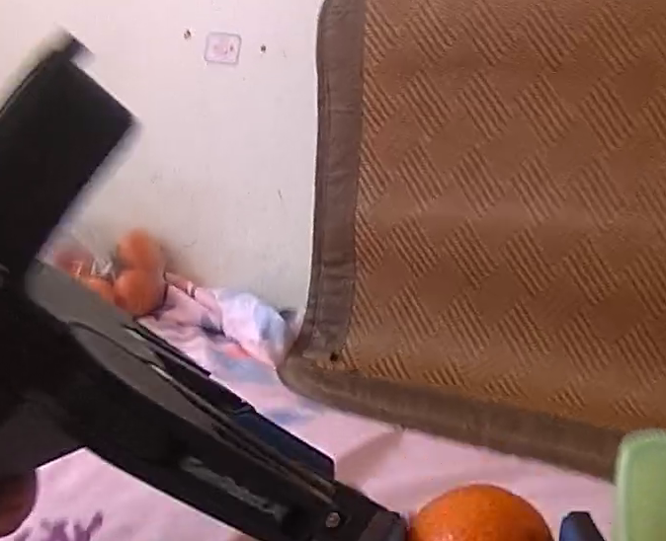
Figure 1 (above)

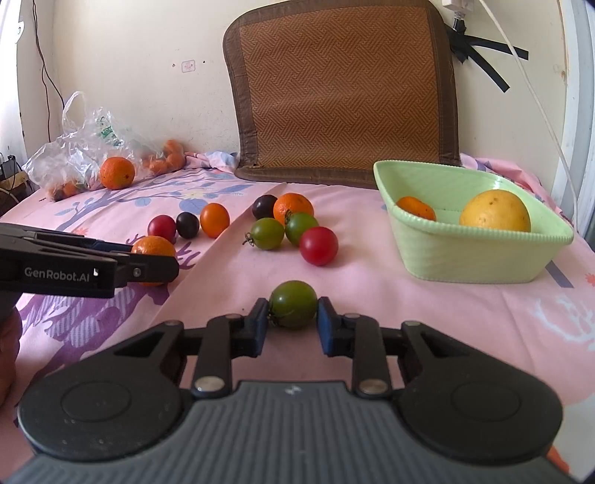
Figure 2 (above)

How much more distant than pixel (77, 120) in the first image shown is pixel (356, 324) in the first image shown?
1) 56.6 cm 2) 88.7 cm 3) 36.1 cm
3)
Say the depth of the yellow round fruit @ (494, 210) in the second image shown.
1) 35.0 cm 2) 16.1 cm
2)
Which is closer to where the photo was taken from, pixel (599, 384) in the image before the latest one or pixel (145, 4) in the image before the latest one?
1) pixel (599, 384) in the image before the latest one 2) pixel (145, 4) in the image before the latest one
1)
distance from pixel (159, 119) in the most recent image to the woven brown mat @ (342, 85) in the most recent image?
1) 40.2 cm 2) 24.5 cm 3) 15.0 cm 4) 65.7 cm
1)
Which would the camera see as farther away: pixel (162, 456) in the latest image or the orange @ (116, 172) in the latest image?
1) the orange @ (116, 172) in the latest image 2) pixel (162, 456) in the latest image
1)
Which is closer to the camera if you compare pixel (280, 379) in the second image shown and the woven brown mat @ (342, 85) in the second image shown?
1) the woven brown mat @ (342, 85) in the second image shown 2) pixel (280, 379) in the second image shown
2)
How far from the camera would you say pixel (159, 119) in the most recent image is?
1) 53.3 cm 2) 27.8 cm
1)
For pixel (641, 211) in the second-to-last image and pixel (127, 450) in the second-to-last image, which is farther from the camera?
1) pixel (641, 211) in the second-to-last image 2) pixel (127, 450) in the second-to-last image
1)
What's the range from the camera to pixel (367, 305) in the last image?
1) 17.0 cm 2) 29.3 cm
1)
